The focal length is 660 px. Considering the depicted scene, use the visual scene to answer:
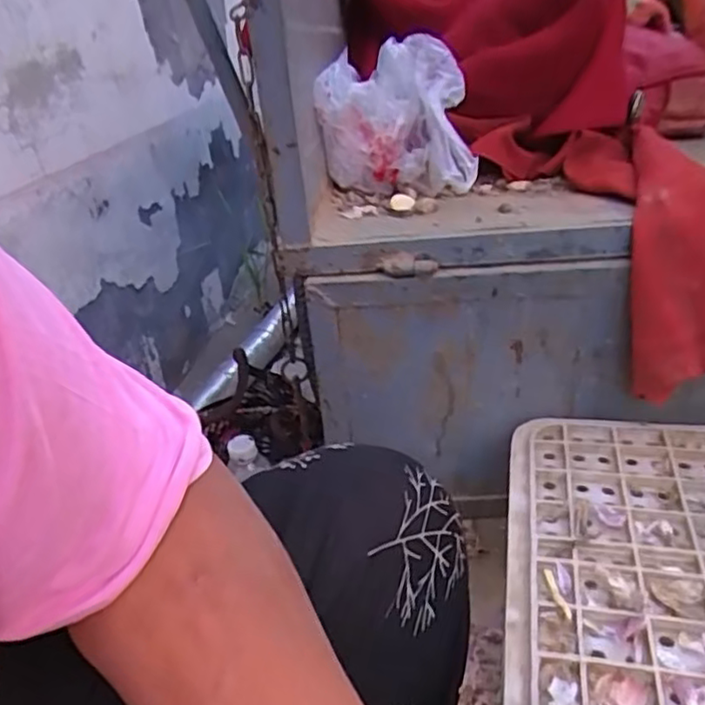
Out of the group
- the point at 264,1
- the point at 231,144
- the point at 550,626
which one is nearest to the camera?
the point at 550,626

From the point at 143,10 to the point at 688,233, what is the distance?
1.002 m

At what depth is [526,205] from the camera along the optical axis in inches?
24.88

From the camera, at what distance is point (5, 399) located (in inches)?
7.87

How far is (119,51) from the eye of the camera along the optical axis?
105.0 cm

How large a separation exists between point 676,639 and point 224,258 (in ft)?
3.580

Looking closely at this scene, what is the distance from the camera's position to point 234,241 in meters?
1.356

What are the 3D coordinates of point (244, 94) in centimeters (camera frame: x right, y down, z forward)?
(-10.0, -23.7, 61.1)

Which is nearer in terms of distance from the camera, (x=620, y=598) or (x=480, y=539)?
(x=620, y=598)

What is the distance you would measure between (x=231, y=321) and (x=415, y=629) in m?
1.071

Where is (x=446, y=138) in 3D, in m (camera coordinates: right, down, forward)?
(0.094, -0.214, 0.664)

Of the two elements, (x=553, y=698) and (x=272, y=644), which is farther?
(x=553, y=698)

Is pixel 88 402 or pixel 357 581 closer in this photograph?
pixel 88 402

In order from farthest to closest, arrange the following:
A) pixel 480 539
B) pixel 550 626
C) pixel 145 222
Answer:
pixel 145 222 → pixel 480 539 → pixel 550 626

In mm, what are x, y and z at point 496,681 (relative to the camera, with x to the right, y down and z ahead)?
(155, 355, 716)

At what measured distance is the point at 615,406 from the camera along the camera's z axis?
635 millimetres

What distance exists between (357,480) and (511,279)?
28.8cm

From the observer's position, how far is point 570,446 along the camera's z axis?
23.29 inches

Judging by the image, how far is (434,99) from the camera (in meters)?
0.661

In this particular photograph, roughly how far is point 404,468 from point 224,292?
1.043 m

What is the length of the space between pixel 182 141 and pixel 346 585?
1086mm

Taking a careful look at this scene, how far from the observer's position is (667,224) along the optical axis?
0.554 metres

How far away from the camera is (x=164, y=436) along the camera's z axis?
277 mm
